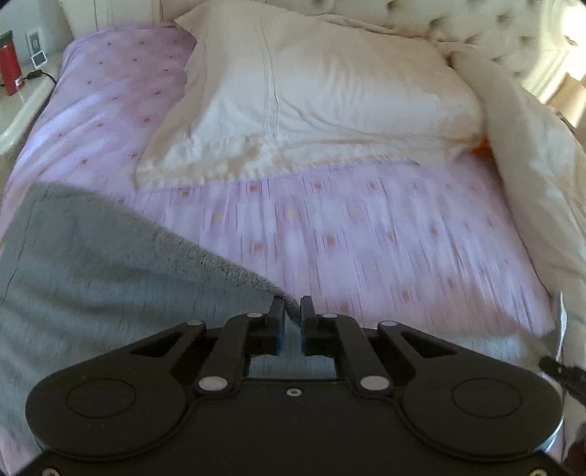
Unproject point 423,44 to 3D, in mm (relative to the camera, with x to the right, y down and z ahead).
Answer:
(321, -479, 500)

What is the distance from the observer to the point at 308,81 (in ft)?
1.103

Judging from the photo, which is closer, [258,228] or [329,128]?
[258,228]

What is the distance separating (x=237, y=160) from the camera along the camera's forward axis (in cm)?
35.2

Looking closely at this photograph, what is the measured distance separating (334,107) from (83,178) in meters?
0.373

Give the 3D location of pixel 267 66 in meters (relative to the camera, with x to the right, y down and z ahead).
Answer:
(-0.035, -0.227, 0.313)

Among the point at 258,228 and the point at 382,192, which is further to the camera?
the point at 382,192

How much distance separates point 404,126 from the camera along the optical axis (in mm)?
421

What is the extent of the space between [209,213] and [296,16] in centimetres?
39.8

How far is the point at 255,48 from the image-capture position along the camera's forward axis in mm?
309

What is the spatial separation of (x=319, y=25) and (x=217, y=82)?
258mm

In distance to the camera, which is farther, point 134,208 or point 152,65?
point 152,65

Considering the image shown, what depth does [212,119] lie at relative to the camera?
0.329m

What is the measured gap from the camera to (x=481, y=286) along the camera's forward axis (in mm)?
354

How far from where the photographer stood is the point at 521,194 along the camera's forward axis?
408mm

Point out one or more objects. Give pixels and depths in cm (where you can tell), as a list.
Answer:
- white pillow (322, 98): 35.5 cm
- nightstand (20, 105)
- dark cable (38, 75)
- grey pants (108, 263): 21.6 cm

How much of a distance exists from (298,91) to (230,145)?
0.118 metres

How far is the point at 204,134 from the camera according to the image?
0.338 metres
